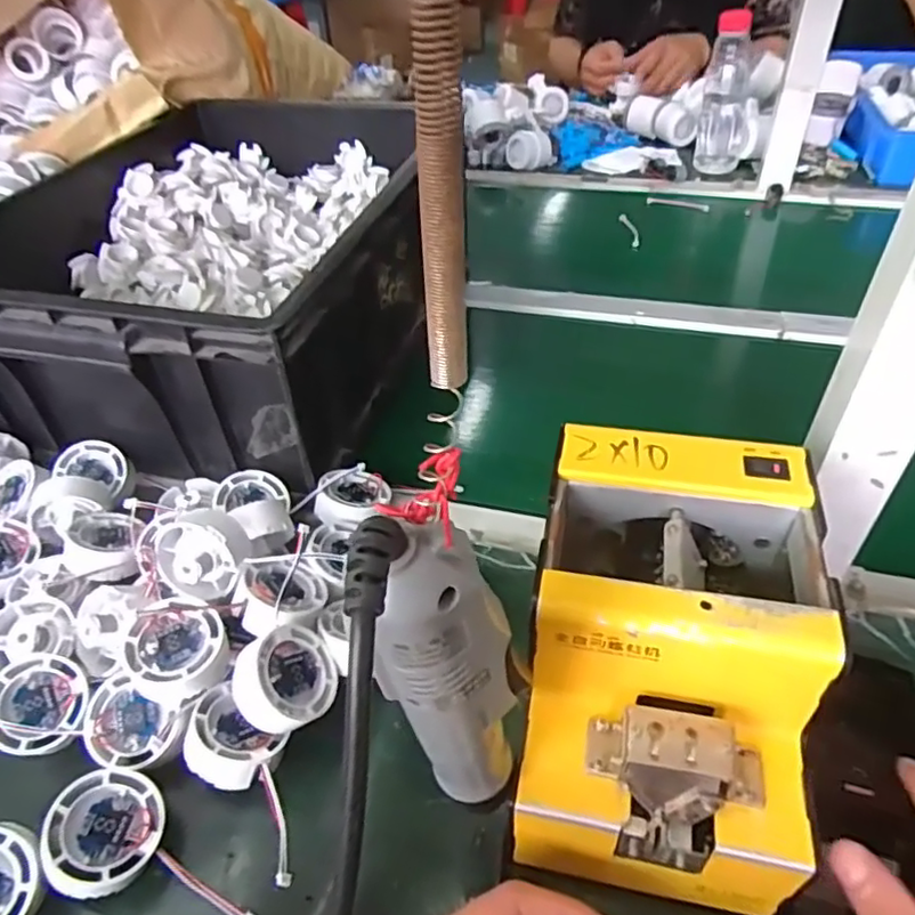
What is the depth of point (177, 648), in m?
0.383
